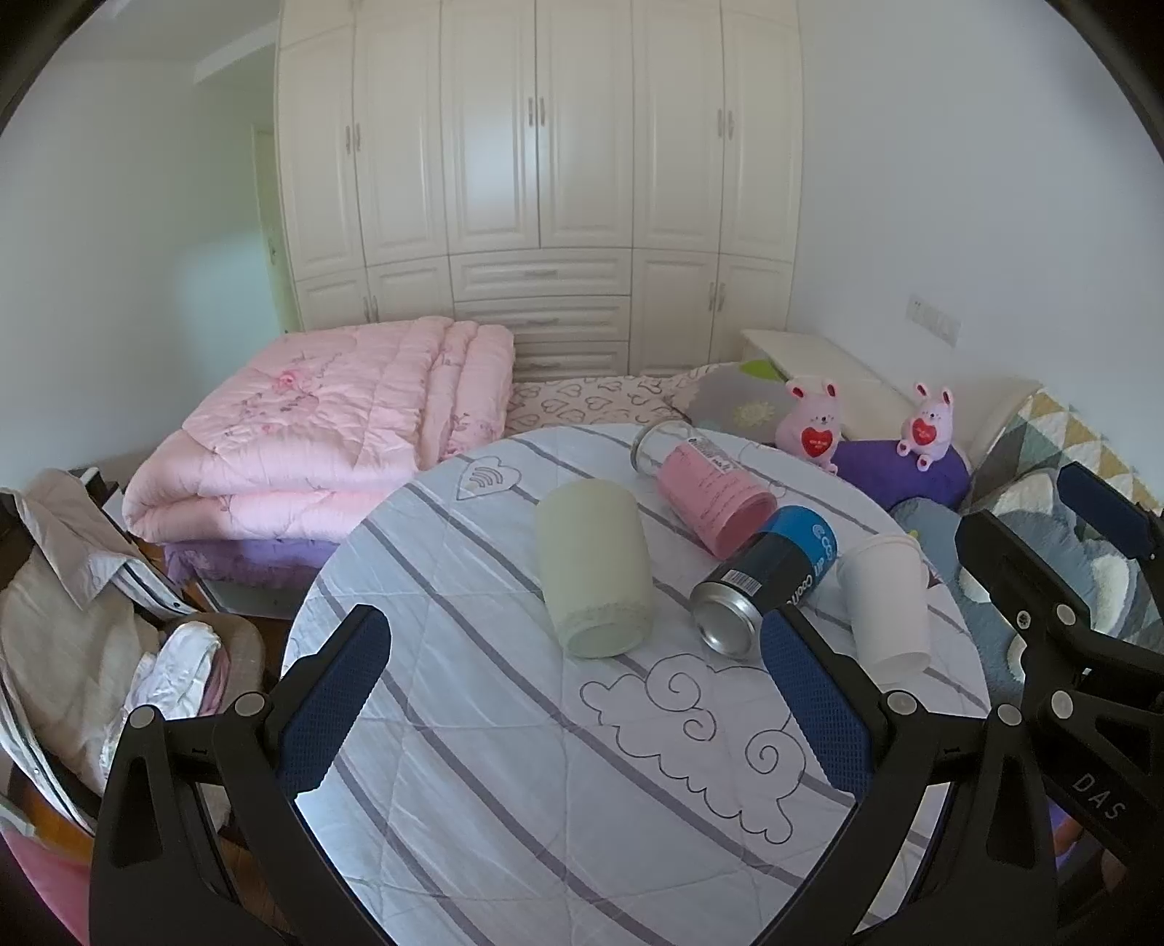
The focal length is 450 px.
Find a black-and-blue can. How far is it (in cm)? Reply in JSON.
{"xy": [786, 559], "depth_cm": 26.2}
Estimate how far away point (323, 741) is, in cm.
6.7
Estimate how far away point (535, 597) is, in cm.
31.5
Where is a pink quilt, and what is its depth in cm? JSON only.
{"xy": [333, 418], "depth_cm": 87.9}
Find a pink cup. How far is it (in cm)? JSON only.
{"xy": [713, 494], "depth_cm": 32.7}
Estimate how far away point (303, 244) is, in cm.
155.9
